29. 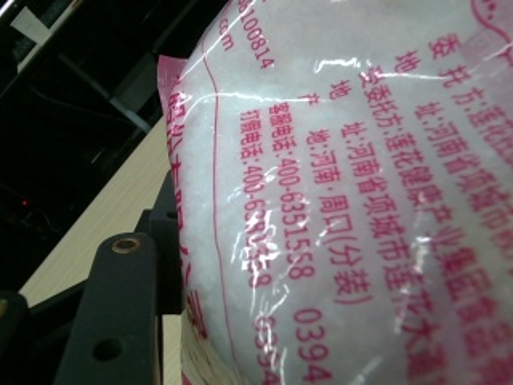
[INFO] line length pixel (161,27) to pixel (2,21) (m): 0.6
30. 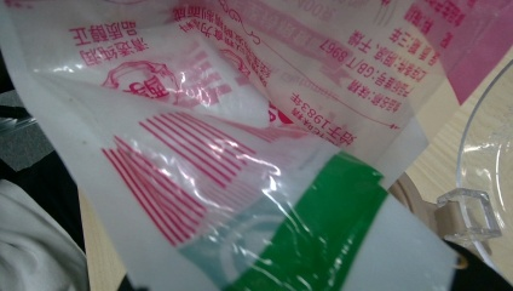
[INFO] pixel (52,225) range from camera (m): 0.3
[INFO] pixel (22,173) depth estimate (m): 0.3
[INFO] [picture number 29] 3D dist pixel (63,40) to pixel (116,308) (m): 1.2
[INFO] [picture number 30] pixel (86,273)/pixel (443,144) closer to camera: pixel (443,144)
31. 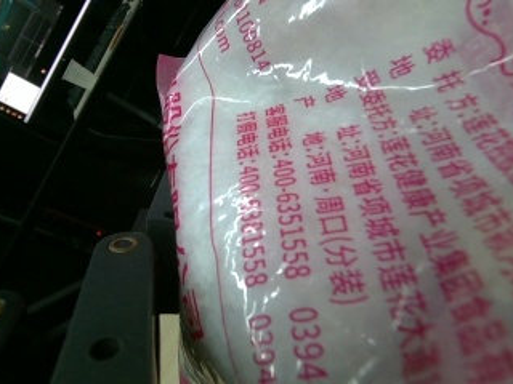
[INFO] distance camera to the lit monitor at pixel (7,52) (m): 1.4
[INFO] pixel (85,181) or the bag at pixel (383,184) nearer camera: bag at pixel (383,184)
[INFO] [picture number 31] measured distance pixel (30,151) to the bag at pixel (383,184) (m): 2.1
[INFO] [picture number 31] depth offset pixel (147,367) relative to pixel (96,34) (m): -1.4
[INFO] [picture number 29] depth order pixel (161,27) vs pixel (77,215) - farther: pixel (77,215)
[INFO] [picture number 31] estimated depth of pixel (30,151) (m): 1.7
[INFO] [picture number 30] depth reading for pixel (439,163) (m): 0.2
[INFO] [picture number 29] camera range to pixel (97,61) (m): 1.5
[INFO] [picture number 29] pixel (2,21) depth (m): 1.3
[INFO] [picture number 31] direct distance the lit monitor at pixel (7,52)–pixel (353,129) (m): 1.8
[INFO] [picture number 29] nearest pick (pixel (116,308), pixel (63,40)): pixel (116,308)
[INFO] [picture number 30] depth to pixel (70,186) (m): 0.3
